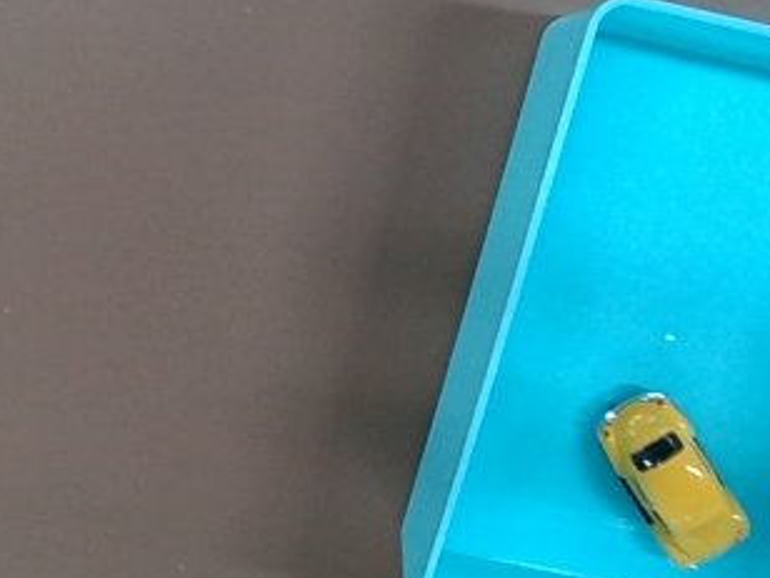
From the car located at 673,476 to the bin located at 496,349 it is 16.1 cm.
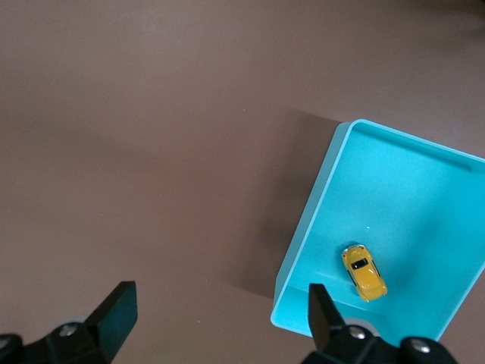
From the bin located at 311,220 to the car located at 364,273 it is 16.6 cm.
